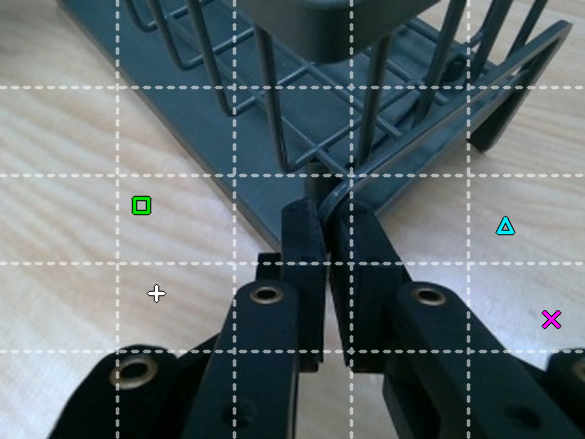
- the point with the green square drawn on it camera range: 0.16 m
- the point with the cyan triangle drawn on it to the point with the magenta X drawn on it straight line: 0.04 m
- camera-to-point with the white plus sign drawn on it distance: 0.14 m
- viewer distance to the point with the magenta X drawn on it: 0.13 m
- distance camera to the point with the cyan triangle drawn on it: 0.15 m
